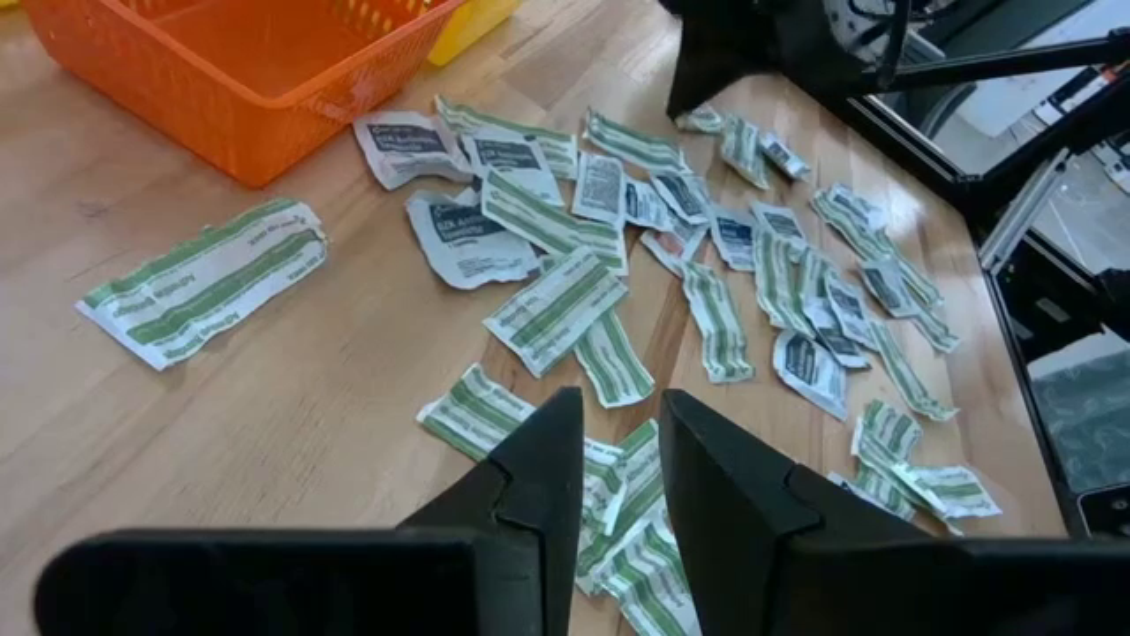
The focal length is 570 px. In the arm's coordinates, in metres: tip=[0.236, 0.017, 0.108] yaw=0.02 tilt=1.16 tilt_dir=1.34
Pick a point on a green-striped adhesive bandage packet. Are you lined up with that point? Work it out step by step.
Green-striped adhesive bandage packet: at (195, 290)
Spot straight below the gripper: (431, 592)
Offset right in the picture ≈ -0.103 m
Offset up in the picture ≈ 0.084 m
Picture right, in the arm's axes = (cos(yaw), sin(yaw)) = (cos(0.02), sin(0.02)) = (1.000, 0.020)
Picture up, in the arm's axes = (-sin(yaw), cos(yaw)) = (-0.020, 1.000)
Move = offset right · picture right + offset up · picture up = -0.103 · (1.000, 0.020) + 0.084 · (-0.020, 1.000) = (-0.105, 0.082) m
New position = tip + move = (0.236, 0.017) + (-0.105, 0.082) = (0.131, 0.099) m
Length of the move = √((-0.105)² + 0.082²) = 0.133 m
Lined up (within 0.02 m)? 0.133 ≥ 0.02, so no
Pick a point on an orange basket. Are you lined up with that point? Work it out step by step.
Orange basket: at (279, 69)
Spot straight below the gripper: (431, 592)
Offset right in the picture ≈ -0.121 m
Offset up in the picture ≈ 0.219 m
Picture right, in the arm's axes = (cos(yaw), sin(yaw)) = (cos(0.02), sin(0.02)) = (1.000, 0.020)
Picture up, in the arm's axes = (-sin(yaw), cos(yaw)) = (-0.020, 1.000)
Move = offset right · picture right + offset up · picture up = -0.121 · (1.000, 0.020) + 0.219 · (-0.020, 1.000) = (-0.125, 0.217) m
New position = tip + move = (0.236, 0.017) + (-0.125, 0.217) = (0.111, 0.234) m
Length of the move = √((-0.125)² + 0.217²) = 0.250 m
Lined up (within 0.02 m)? 0.250 ≥ 0.02, so no
